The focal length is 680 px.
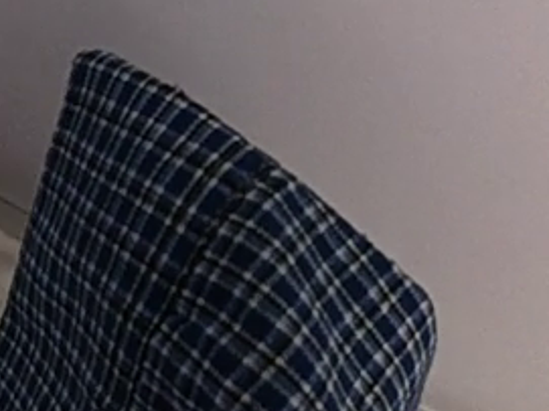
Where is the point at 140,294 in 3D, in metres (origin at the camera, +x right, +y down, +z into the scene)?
(-0.025, 0.016, 0.124)

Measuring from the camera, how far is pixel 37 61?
0.34m

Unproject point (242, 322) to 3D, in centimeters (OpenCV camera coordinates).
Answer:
(-0.5, 1.8, 10.6)

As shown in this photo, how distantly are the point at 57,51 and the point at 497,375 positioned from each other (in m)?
0.38

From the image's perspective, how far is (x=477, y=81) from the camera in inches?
12.31

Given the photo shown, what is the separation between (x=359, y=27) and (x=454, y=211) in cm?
12.8

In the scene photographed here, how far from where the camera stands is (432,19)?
0.29 metres

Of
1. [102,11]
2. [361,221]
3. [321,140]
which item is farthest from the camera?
[361,221]

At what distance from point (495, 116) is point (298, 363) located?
257 millimetres

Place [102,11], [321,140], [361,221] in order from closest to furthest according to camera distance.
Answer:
[102,11] → [321,140] → [361,221]

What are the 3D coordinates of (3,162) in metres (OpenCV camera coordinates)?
(-0.164, -0.026, 0.390)

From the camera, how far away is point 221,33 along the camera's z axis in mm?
312

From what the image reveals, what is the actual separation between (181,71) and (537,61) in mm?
172

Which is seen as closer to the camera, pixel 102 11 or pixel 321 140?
pixel 102 11

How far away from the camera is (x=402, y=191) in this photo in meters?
0.37

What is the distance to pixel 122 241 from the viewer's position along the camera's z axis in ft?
0.43

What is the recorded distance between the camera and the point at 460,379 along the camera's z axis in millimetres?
499

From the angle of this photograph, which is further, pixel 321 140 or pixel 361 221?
pixel 361 221

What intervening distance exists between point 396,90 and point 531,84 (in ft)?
0.22

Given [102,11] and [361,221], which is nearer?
[102,11]

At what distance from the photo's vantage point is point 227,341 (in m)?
0.11

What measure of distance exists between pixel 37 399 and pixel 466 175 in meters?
0.27

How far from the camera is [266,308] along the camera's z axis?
106 mm
